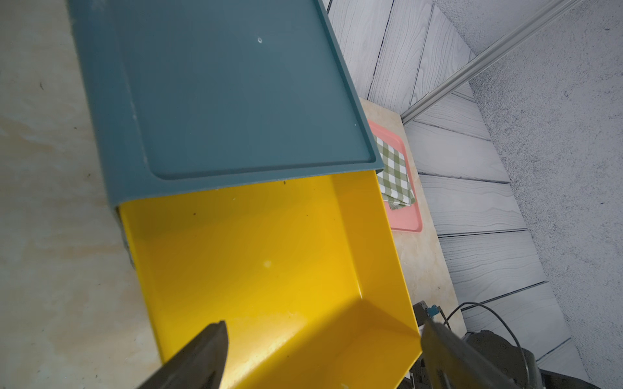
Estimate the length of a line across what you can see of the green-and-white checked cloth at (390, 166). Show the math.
Physical size ≈ 18.0 cm
Endpoints: (384, 142), (401, 207)
Size in the image = √((401 - 384)² + (207 - 142)²) = 67 px
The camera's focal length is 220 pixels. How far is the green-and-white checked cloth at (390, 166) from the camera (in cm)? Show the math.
Distance = focal length × physical size / size in the image = 220 × 18.0 / 67 = 59.1 cm
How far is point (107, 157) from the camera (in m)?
0.085
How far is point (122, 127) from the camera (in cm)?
9.0
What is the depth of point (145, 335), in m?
0.234
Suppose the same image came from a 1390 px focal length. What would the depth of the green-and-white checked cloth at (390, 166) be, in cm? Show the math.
Distance = focal length × physical size / size in the image = 1390 × 18.0 / 67 = 373.4 cm
